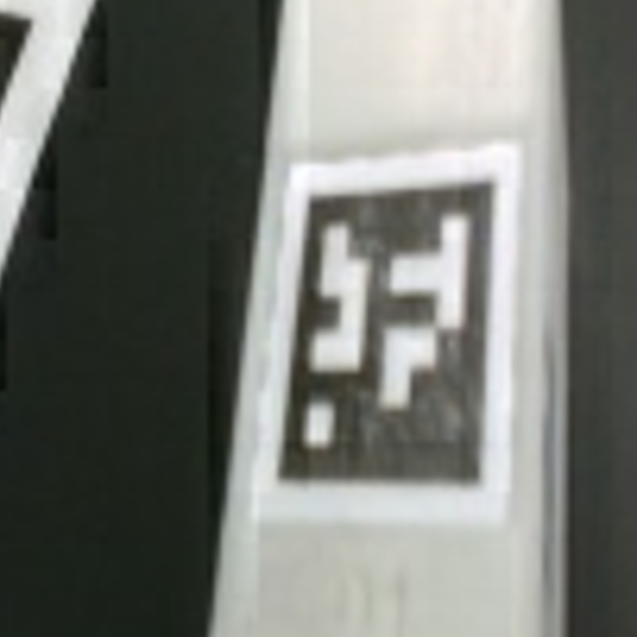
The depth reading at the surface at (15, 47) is 17.4 cm.
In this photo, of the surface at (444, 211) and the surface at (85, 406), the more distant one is the surface at (85, 406).
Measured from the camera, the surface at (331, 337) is 10.0 cm away.
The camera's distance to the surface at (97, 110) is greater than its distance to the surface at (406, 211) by 6.0 cm.
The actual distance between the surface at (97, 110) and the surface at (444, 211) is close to 7.9 cm.
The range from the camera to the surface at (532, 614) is 8.7 cm.
